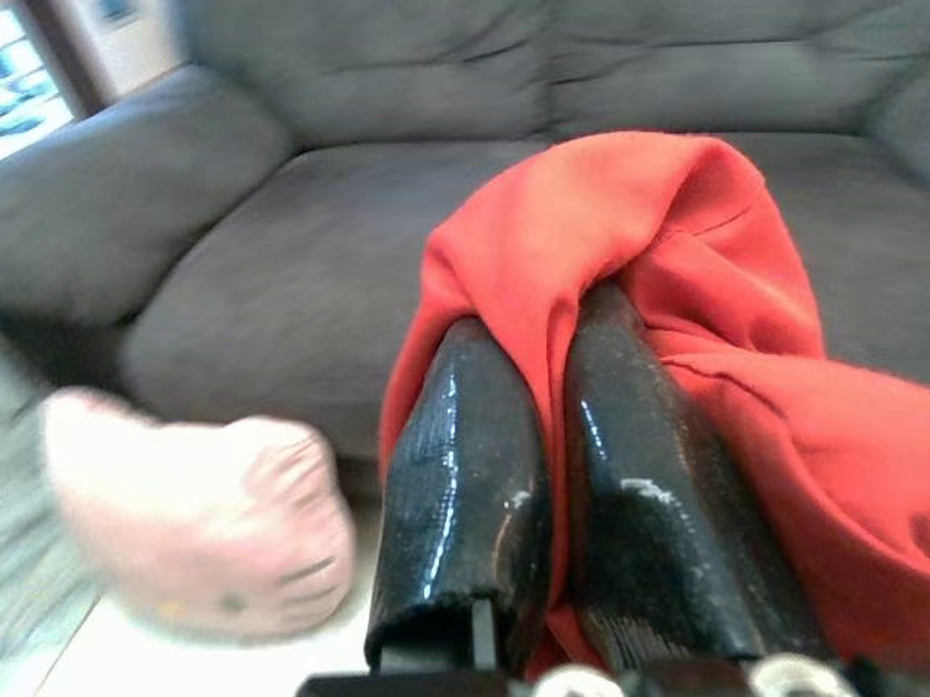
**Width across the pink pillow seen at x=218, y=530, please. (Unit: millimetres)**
402 mm

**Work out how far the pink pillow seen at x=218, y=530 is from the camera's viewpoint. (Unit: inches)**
28 in

